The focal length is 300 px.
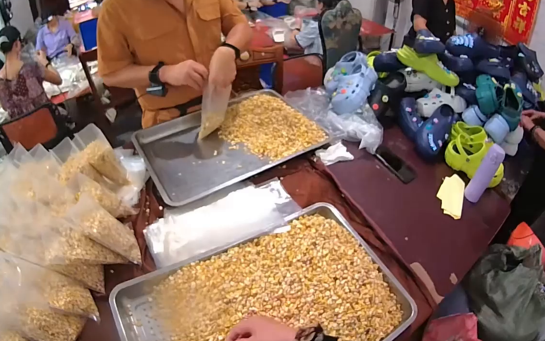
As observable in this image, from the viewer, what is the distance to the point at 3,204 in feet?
1.669

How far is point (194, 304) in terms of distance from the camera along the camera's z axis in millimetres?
550

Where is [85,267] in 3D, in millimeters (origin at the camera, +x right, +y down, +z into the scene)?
(-426, 225, 558)

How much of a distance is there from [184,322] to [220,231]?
0.237m

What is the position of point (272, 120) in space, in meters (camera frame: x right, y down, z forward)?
(0.003, -0.178, 1.047)

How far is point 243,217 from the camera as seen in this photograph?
740 mm

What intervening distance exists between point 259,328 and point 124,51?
88.0 cm

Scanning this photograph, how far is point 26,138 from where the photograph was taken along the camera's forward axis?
154.7 cm

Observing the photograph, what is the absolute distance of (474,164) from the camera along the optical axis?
0.914 m

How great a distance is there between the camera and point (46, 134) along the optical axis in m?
1.528

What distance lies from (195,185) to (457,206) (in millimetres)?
852

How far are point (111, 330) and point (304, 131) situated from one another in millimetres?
818

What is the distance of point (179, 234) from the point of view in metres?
0.665

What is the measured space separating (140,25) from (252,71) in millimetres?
785

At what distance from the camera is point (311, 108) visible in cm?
118.8

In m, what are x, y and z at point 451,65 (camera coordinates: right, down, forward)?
(0.775, -0.441, 1.037)

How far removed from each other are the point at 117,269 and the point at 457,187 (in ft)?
3.633

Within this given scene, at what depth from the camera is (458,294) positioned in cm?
108.7
